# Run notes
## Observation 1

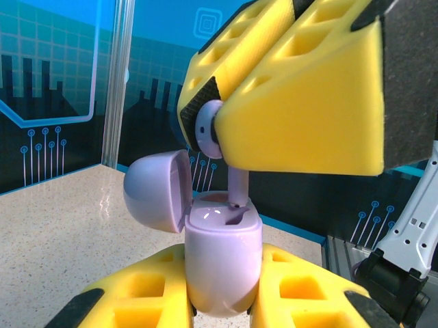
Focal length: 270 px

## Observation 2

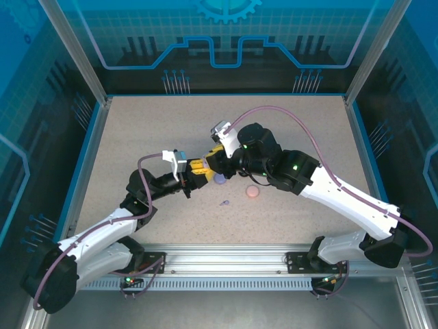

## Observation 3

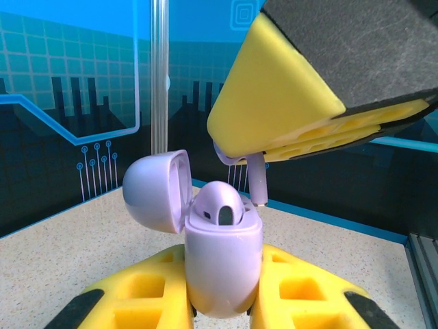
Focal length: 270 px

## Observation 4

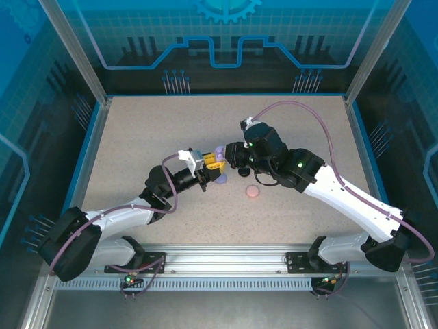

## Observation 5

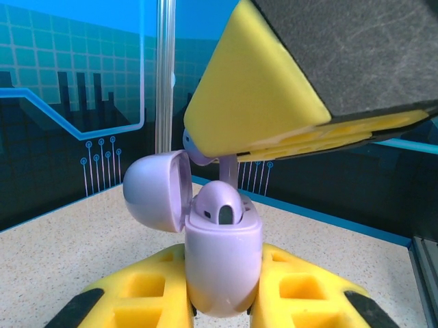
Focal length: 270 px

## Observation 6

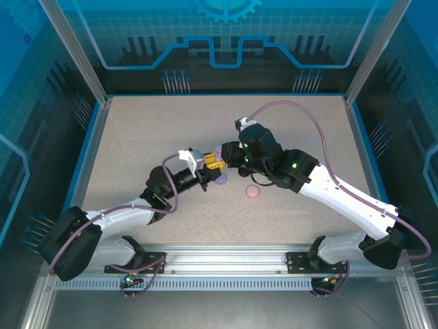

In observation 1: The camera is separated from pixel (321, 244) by 27.6 inches.
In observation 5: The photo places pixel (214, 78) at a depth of 2.7 inches.
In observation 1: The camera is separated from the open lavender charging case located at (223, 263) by 2.4 inches.
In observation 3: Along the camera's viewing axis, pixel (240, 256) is 2.4 inches out.
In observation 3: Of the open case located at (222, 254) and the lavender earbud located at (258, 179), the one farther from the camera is the lavender earbud.
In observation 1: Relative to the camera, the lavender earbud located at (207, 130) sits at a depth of 2.7 inches.
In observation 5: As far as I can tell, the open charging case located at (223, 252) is 2.3 inches from the camera.
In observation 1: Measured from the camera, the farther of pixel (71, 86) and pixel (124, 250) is pixel (71, 86).
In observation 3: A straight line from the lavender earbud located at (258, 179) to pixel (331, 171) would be 25.2 inches long.
